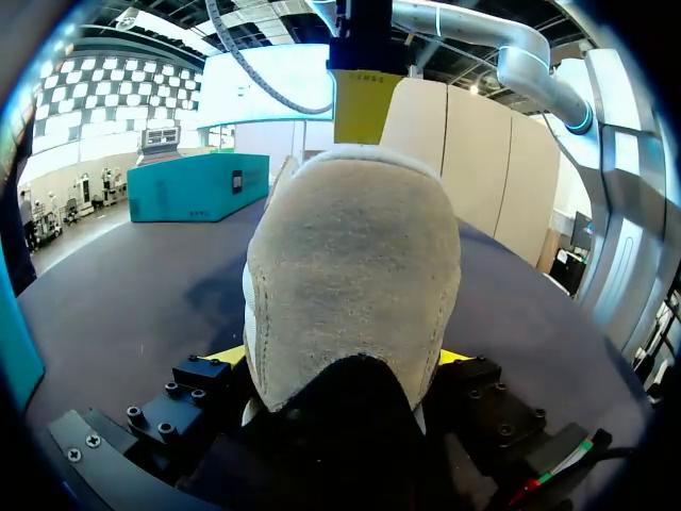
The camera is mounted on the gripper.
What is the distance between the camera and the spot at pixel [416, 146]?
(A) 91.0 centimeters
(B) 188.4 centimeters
B
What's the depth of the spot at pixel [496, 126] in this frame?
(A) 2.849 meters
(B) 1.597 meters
B
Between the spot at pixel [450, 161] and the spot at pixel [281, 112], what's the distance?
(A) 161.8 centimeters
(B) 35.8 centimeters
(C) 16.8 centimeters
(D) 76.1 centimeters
A
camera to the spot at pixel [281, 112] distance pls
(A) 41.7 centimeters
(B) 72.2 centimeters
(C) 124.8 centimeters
C
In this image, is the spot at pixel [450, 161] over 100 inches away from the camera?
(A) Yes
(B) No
B
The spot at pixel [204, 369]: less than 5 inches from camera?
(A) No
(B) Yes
B
